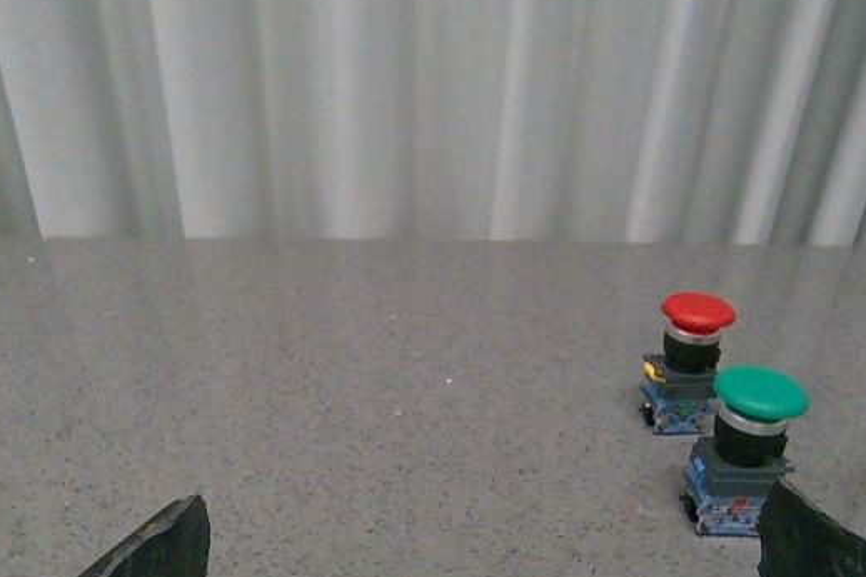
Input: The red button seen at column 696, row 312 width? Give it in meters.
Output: 0.037
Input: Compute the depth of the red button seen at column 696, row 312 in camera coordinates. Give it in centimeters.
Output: 35.1
